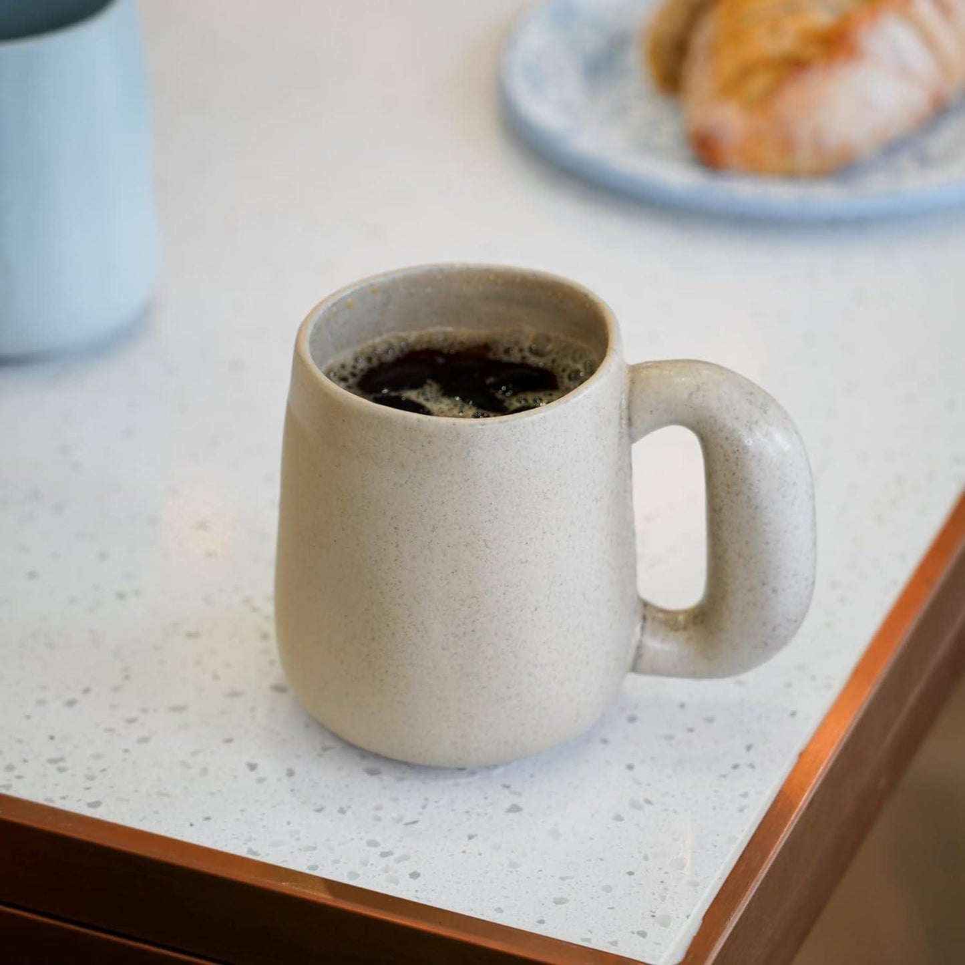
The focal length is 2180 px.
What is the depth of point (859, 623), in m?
0.595
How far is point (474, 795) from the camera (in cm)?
53.4
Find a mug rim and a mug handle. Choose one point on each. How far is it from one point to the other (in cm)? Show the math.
Mug rim: at (455, 267), depth ≈ 54.4 cm
Mug handle: at (735, 520), depth ≈ 51.9 cm
Difference across the image ≈ 9.2 cm
Depth difference = 54.4 - 51.9 = 2.5 cm
Straight-line distance = √(difference across the image² + depth difference²) = √(9.2² + 2.5²) = 9.5 cm
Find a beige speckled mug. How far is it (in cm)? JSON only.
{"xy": [515, 531], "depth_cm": 49.4}
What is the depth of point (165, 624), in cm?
59.1
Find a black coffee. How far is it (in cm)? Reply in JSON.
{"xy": [464, 370], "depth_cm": 53.6}
